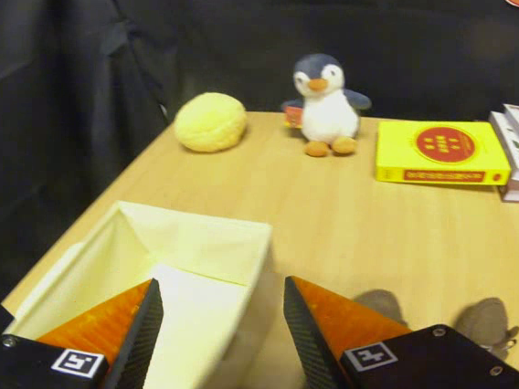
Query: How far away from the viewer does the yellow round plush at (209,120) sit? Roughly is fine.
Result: 64 centimetres, roughly.
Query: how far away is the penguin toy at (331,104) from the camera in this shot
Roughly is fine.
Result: Roughly 56 centimetres from the viewpoint.
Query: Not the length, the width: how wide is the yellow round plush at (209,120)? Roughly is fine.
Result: That'd be about 16 centimetres.
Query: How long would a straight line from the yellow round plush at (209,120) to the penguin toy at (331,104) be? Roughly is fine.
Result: About 26 centimetres apart.
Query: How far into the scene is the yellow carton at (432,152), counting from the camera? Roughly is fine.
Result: Somewhere near 45 centimetres.
